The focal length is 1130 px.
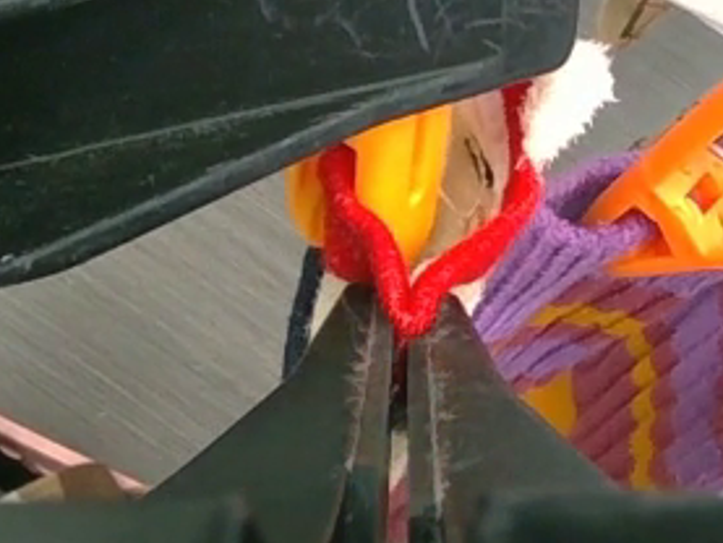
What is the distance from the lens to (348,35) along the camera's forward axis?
113 millimetres

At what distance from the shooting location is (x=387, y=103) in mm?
117

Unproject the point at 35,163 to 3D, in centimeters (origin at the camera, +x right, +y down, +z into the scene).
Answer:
(-2.9, -1.0, 10.3)

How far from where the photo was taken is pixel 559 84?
0.431ft

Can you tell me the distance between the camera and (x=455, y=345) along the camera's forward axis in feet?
0.39

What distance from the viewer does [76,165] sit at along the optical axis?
10.5 centimetres

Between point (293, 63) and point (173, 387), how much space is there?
1.418 feet

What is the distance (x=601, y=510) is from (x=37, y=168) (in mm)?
80

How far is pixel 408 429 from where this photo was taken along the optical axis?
10.5 cm

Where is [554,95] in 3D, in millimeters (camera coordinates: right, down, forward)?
(23, -21, 132)

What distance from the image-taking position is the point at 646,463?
0.781 ft

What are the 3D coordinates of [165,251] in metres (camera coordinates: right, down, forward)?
(-0.094, -0.010, 0.554)

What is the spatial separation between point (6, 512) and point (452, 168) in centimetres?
11.1

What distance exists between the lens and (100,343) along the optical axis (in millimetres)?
530

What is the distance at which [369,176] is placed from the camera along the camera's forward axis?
0.13m

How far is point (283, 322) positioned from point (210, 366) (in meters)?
0.04

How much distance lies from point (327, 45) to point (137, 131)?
21mm
